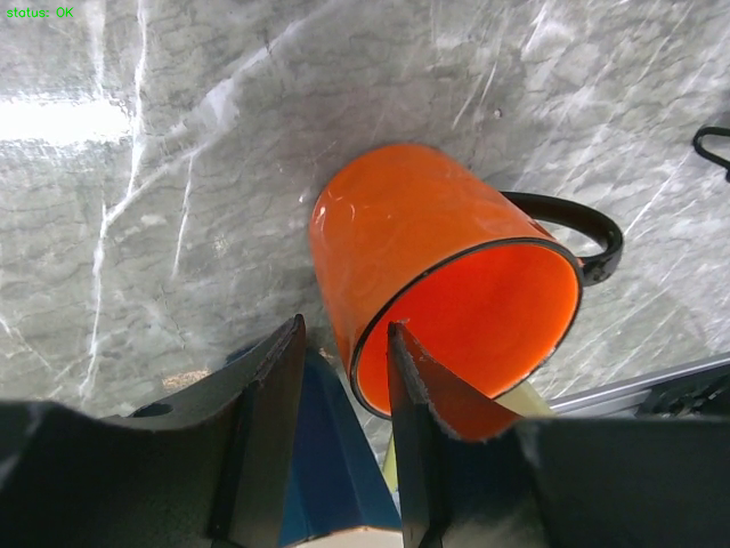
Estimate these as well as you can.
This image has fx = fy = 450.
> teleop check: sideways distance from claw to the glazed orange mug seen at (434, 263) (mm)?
Right by 26 mm.
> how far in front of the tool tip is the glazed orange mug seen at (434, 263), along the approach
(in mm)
5 mm.
